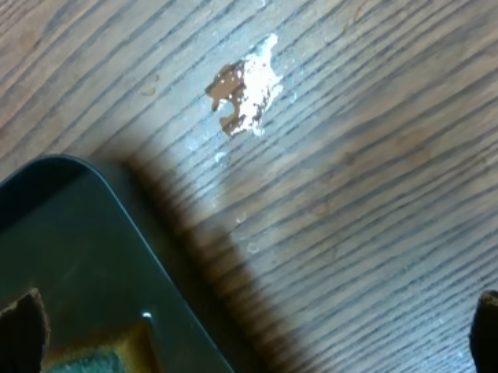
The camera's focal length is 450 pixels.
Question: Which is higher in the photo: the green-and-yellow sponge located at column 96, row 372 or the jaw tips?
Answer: The jaw tips are higher in the photo.

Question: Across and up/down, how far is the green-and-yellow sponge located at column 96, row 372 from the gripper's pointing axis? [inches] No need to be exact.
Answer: Aligning the claw with the green-and-yellow sponge located at column 96, row 372 in the gripper frame takes 3 inches to the left and 4 inches down.

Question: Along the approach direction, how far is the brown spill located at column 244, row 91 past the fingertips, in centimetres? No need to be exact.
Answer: Projected onto the approach axis, the distance from the fingertips to the brown spill located at column 244, row 91 comes to 12 centimetres.

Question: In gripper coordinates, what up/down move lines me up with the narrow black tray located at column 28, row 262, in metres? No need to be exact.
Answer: The TCP, moving up or down in the gripper's frame to center on the narrow black tray located at column 28, row 262, needs to go 0.07 metres down.

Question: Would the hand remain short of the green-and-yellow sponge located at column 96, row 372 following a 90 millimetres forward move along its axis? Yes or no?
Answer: no

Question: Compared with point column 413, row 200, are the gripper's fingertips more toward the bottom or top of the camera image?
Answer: The gripper's fingertips are closer to the bottom edge than point column 413, row 200.

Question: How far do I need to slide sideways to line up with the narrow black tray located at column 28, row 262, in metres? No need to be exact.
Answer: The left/right gap between the gripper fingers and the narrow black tray located at column 28, row 262 measures 0.11 metres to the left.

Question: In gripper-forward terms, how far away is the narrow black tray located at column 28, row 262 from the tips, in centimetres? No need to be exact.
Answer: To be level with the narrow black tray located at column 28, row 262, the gripper must still advance 10 centimetres.

